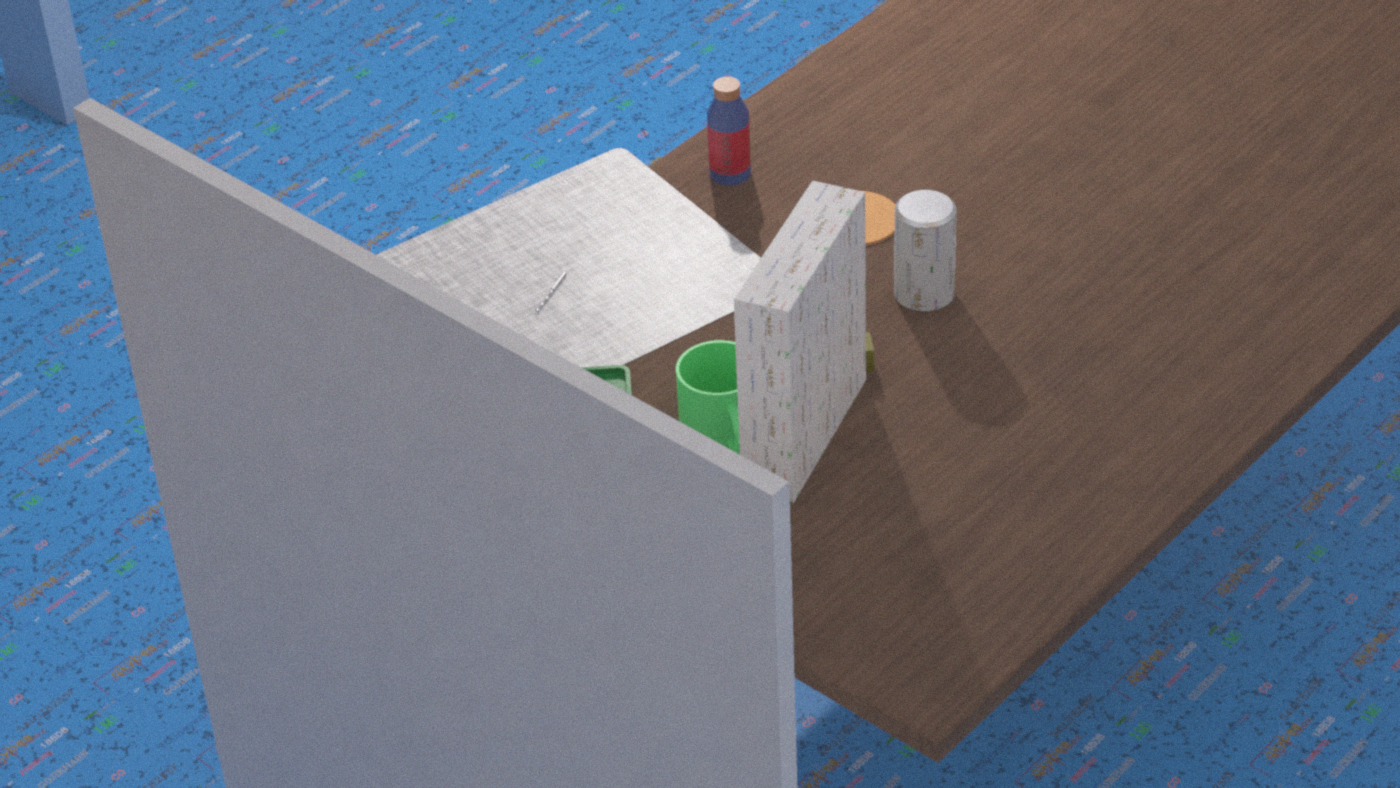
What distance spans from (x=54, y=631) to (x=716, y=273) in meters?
1.08

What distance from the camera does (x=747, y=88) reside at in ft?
14.75

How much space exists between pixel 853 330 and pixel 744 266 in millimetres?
276

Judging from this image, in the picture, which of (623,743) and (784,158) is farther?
(784,158)

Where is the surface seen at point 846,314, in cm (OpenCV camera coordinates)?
(14.9, -8.1, 284.5)

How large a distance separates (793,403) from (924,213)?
34.3 cm

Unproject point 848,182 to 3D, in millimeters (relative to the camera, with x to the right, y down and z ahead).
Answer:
(171, -244, 3237)

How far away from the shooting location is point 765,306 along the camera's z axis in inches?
105.30

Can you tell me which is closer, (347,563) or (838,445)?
(347,563)

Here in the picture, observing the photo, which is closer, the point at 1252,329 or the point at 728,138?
the point at 1252,329

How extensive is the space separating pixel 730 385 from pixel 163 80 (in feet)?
6.41

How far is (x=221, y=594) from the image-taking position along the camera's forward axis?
290.1 cm

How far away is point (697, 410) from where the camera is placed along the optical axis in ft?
9.35

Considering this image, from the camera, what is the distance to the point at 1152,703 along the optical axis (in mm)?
3448

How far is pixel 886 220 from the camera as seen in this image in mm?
3172

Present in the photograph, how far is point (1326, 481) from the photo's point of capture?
147.22 inches

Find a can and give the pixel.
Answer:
(924, 250)

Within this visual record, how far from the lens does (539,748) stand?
2.60 metres

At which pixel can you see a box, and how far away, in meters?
(802, 334), 2.723 meters
